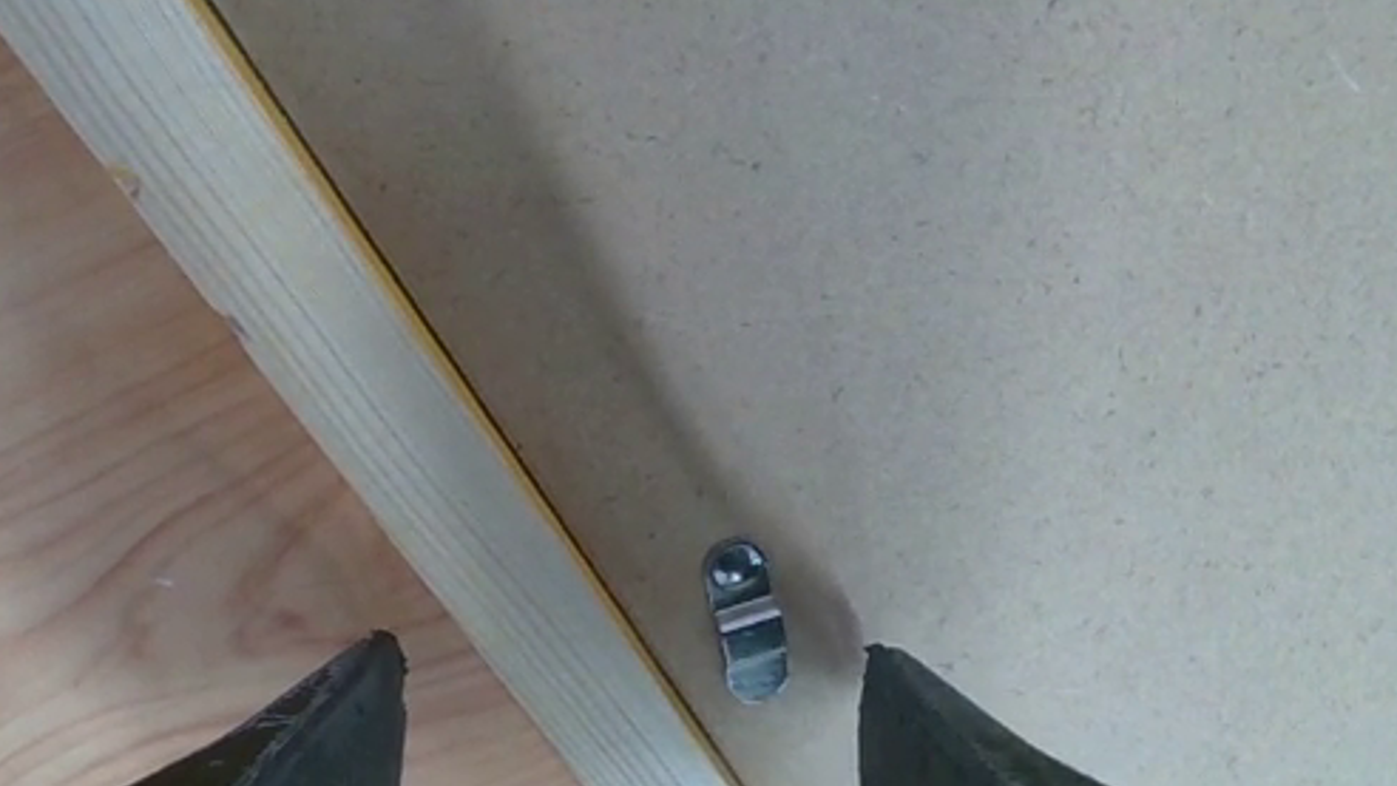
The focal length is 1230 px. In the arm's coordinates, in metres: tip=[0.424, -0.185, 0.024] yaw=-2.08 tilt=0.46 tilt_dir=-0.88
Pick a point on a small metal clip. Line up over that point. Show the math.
Small metal clip: pixel (736, 583)
Spot straight below the gripper: (617, 636)
Error right in the image ≈ 0.015 m
Error up in the image ≈ 0.006 m
Image right, in the arm's axes = (cos(yaw), sin(yaw)) = (cos(-2.08), sin(-2.08)) = (-0.487, -0.873)
Image up, in the arm's axes = (-sin(yaw), cos(yaw)) = (0.873, -0.487)
Move = error right × image right + error up × image up = 0.015 × (-0.487, -0.873) + 0.006 × (0.873, -0.487) = (-0.002, -0.016) m
Target = tip + move = (0.424, -0.185) + (-0.002, -0.016) = (0.422, -0.201) m
Length of the move = √((-0.002)² + (-0.016)²) = 0.016 m
Lined up already (within 0.02 m)? 0.016 < 0.02, so yes
